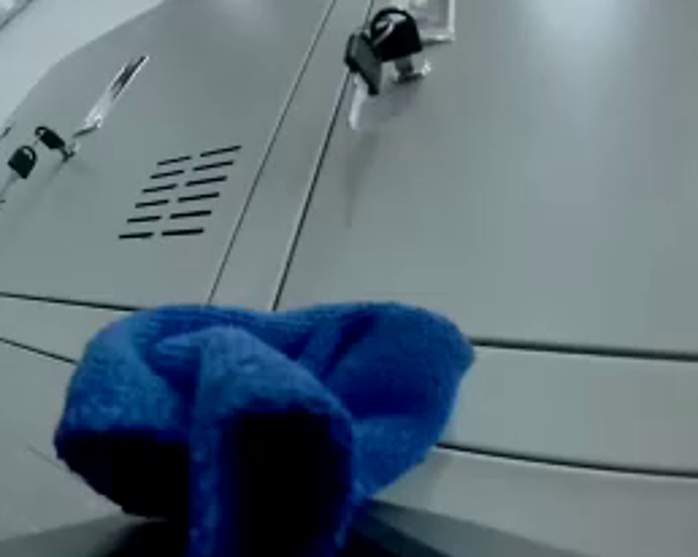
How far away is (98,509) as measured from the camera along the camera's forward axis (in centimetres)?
12.8

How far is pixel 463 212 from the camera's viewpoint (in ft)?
0.483

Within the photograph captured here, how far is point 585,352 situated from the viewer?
4.35 inches

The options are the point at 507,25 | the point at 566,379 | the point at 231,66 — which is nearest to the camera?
the point at 566,379

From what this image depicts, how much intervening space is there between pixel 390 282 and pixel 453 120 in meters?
0.083

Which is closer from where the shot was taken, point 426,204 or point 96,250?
point 426,204

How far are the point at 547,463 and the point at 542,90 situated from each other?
149 millimetres

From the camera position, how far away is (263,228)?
0.571 ft

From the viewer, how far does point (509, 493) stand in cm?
9.8

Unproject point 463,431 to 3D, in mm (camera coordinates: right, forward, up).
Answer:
(33, 110, -42)

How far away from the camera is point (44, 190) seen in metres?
0.286

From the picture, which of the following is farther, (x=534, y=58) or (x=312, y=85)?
(x=312, y=85)

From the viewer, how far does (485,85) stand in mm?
178

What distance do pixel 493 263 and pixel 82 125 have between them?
379mm

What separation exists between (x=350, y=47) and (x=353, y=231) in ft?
0.247

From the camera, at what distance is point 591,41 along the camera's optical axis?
0.173 m

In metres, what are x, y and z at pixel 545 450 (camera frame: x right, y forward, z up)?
(0.053, 0.101, -0.045)
